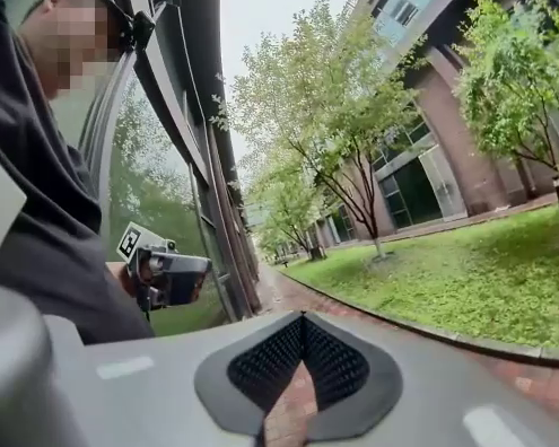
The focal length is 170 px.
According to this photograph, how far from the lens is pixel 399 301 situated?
156.9 centimetres

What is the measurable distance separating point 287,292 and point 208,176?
129.78 inches

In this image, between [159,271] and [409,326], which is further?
[409,326]

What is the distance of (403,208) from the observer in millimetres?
6022

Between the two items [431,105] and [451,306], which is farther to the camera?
[431,105]

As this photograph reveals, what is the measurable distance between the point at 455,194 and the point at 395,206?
2756 mm

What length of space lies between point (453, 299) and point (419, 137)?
20.319 feet

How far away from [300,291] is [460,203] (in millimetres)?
5686

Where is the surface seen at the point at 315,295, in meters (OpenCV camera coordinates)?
(0.712, 1.466, 3.238)

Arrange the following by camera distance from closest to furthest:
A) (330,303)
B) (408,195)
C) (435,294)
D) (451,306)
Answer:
(451,306), (435,294), (330,303), (408,195)

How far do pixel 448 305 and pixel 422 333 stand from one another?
44.2cm

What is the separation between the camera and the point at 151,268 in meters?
0.27

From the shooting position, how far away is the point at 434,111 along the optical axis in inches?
142.86

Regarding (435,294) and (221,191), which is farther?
(221,191)

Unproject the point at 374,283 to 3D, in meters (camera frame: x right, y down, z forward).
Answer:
(1.547, 1.004, 2.436)

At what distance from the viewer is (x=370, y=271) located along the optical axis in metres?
3.10

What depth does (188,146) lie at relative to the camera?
6.618 feet

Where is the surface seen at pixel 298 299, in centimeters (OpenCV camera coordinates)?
(37.8, 161.1, 337.9)

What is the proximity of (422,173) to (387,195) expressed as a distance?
208.5cm

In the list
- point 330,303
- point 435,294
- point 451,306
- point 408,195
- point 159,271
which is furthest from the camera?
point 408,195

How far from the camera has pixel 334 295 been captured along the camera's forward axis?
2731 millimetres

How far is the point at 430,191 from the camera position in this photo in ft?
15.20

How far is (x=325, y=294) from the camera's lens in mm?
3023
